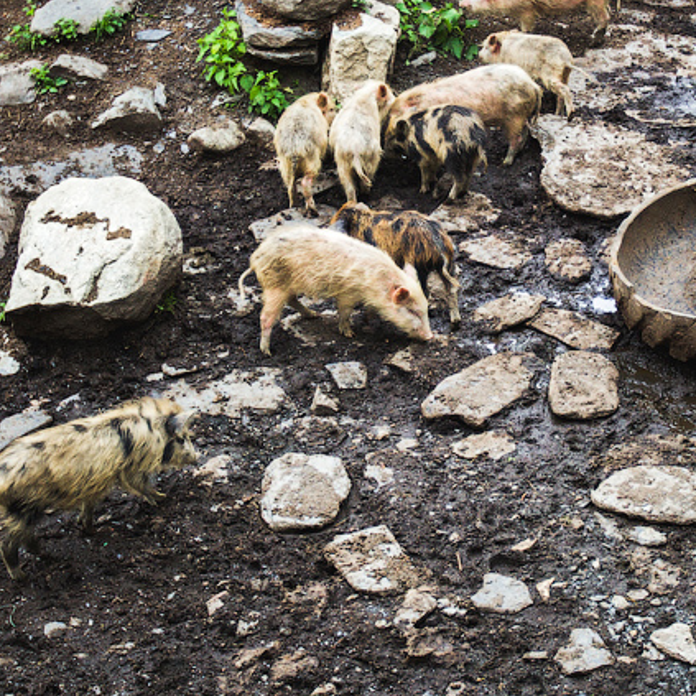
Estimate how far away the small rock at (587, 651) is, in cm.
376.8
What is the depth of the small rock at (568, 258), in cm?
595.3
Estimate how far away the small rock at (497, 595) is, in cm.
401.6
